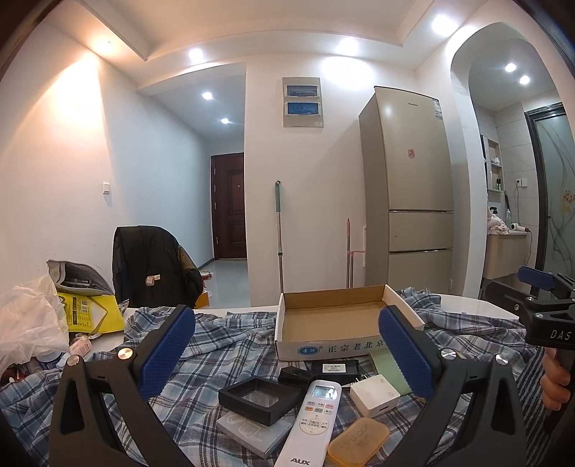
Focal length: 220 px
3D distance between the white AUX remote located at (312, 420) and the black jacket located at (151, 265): 140.6 cm
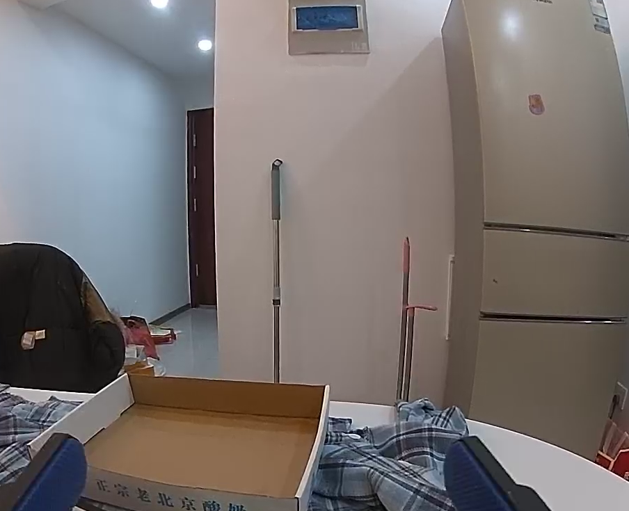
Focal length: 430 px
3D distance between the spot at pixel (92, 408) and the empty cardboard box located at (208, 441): 13.0 cm
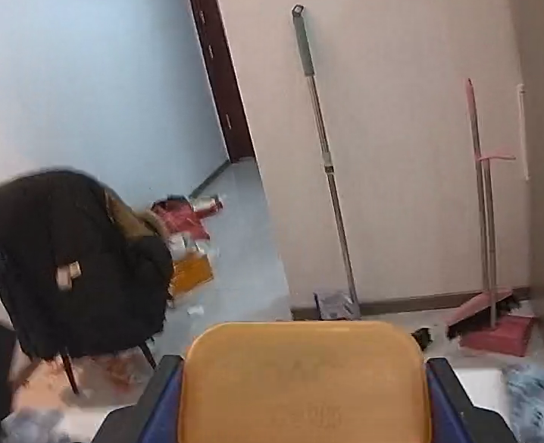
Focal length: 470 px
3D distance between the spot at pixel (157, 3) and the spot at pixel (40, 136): 189.0 cm
